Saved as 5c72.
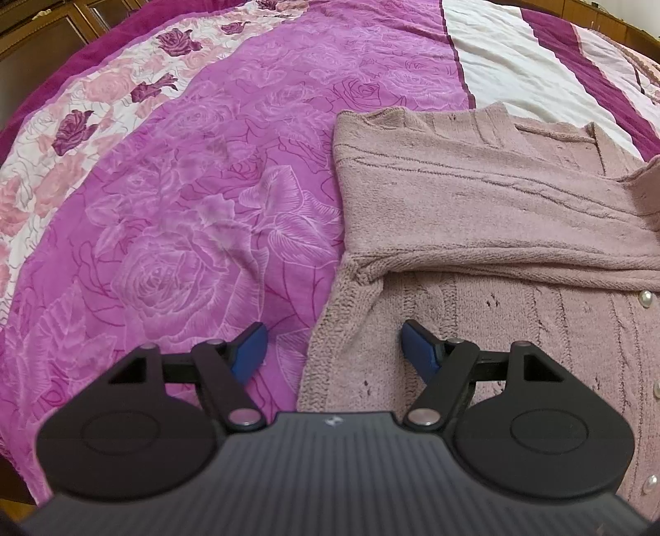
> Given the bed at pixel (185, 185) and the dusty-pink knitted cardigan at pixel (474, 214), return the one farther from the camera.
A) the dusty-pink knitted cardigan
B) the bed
B
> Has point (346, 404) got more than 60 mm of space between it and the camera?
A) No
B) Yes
B
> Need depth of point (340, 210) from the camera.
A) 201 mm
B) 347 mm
A
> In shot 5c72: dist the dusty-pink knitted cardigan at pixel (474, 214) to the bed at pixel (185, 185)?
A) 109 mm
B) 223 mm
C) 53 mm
B
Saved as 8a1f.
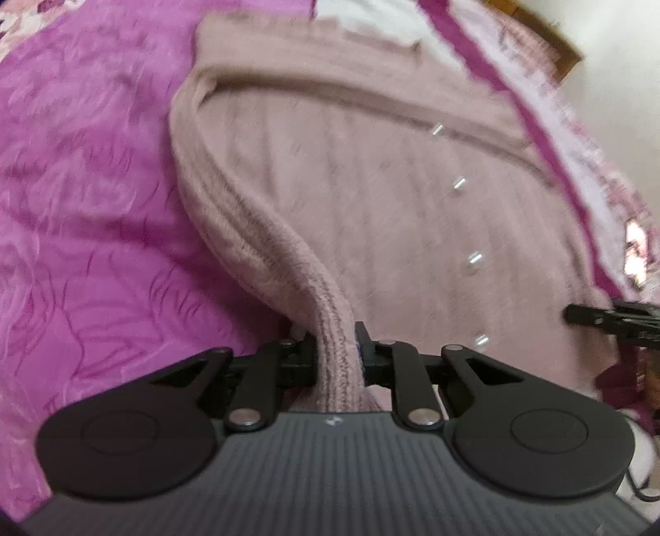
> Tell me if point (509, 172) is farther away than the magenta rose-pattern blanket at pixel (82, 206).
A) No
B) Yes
B
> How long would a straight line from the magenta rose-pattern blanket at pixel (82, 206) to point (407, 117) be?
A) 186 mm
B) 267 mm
B
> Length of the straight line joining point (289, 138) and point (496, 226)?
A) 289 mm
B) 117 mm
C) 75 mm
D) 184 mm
D
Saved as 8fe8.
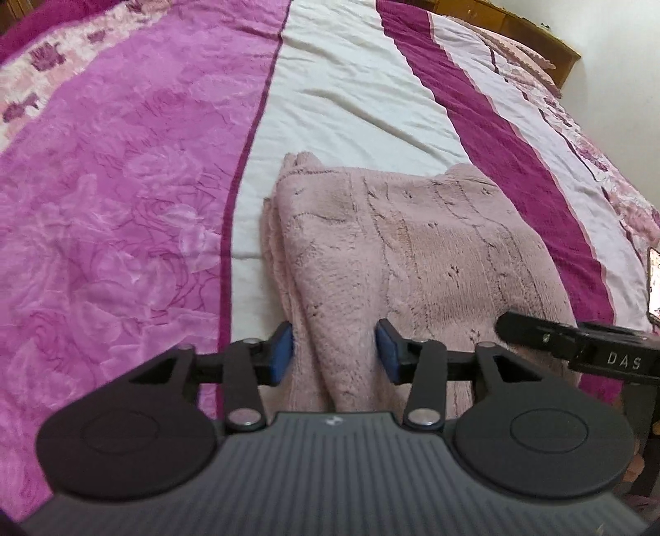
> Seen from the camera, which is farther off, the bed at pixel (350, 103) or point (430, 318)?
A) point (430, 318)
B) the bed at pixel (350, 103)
B
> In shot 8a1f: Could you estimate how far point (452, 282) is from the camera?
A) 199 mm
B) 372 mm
A
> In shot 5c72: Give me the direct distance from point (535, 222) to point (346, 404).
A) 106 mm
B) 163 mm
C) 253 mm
B
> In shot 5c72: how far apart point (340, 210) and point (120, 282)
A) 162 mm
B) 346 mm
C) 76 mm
A
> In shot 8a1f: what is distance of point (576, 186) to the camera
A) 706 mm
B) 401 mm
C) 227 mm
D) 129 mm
B
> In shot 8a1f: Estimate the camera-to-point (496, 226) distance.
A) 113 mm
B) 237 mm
B
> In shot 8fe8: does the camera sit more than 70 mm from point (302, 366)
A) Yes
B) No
A
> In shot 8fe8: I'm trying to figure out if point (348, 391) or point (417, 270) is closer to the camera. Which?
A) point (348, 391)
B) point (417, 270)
A
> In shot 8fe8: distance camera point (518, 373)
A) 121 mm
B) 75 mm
B
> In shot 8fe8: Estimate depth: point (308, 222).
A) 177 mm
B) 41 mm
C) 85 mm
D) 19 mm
A
